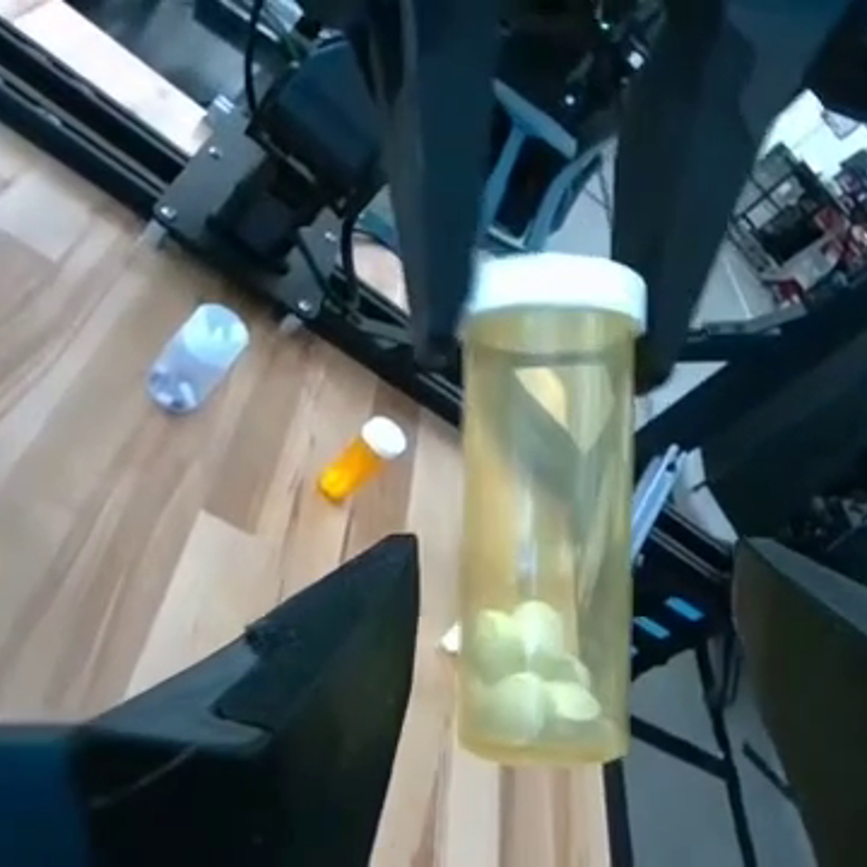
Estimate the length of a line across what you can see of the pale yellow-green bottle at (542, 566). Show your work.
Real size ≈ 6.5 cm
Edge pixels: (533, 763), (557, 253)
Apparent size = √((557 − 533)² + (763 − 253)²) = 511 px
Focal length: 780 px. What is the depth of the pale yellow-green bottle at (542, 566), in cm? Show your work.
Distance = focal length × real size ÷ apparent size = 780 × 6.5 ÷ 511 = 9.9 cm
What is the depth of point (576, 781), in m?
0.51
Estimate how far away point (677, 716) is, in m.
2.33
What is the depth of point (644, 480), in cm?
68.2
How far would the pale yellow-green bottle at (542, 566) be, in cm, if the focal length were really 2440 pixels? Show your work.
Distance = focal length × real size ÷ apparent size = 2440 × 6.5 ÷ 511 = 31.0 cm
